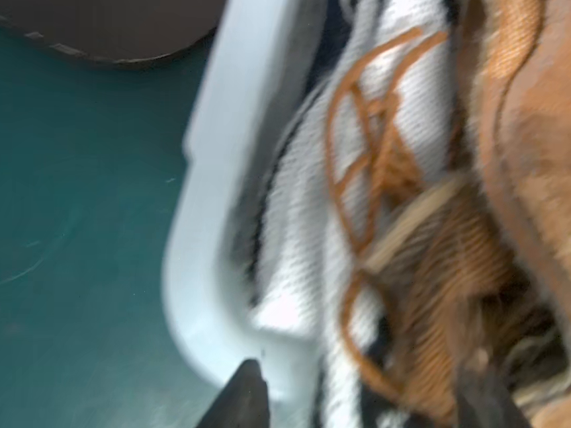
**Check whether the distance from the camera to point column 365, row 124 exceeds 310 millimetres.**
no

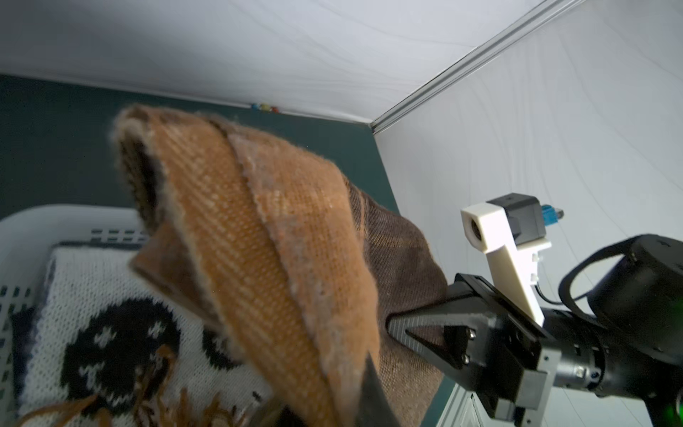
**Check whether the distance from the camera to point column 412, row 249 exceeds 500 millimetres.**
no

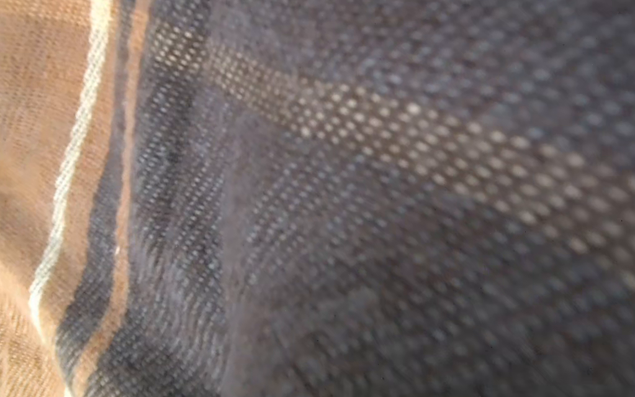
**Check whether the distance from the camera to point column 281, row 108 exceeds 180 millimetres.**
no

